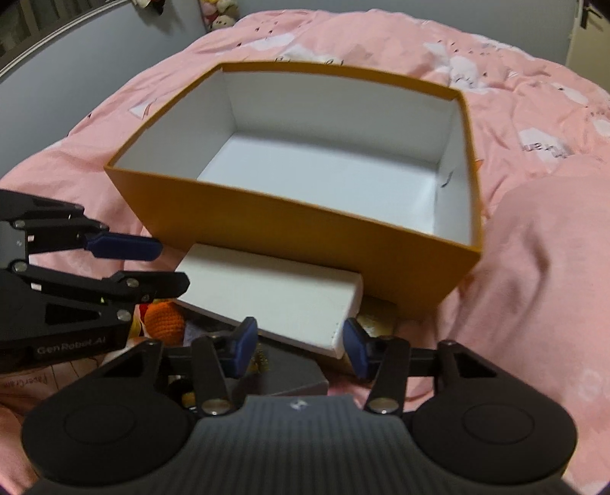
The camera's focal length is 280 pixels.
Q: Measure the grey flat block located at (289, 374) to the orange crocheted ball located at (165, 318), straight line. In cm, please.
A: 13.2
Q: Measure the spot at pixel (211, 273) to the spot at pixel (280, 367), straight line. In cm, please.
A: 9.5
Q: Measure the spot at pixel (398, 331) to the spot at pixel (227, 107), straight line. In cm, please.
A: 35.5
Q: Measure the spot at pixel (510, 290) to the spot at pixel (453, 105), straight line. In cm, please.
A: 21.4
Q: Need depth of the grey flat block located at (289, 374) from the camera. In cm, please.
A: 16.8
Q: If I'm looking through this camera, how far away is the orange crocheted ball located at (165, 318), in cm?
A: 23.1
